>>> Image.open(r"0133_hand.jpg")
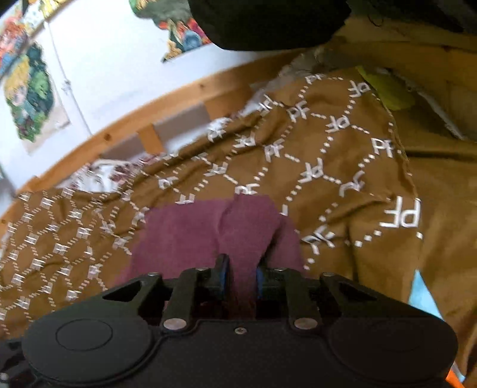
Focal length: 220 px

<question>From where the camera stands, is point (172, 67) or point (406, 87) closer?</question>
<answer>point (406, 87)</answer>
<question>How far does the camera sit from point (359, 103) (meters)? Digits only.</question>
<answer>0.244</answer>
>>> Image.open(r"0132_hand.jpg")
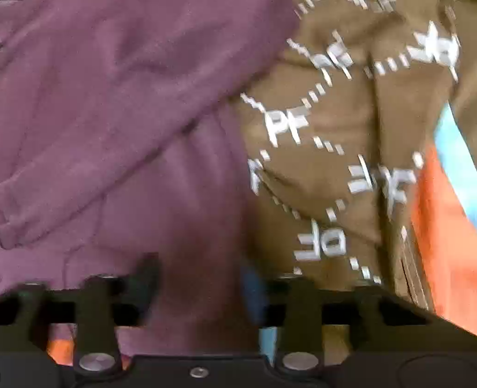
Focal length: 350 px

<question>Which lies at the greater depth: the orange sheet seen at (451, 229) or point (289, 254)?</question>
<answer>point (289, 254)</answer>
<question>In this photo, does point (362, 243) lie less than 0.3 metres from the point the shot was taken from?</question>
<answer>yes</answer>
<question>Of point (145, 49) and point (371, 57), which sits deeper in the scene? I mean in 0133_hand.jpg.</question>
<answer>point (145, 49)</answer>
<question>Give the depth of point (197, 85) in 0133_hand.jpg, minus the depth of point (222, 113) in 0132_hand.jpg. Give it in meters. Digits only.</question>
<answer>0.210</answer>
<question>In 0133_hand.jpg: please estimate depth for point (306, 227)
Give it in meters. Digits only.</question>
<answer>0.219</answer>
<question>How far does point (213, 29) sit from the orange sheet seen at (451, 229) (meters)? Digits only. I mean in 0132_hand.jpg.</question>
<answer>0.242</answer>
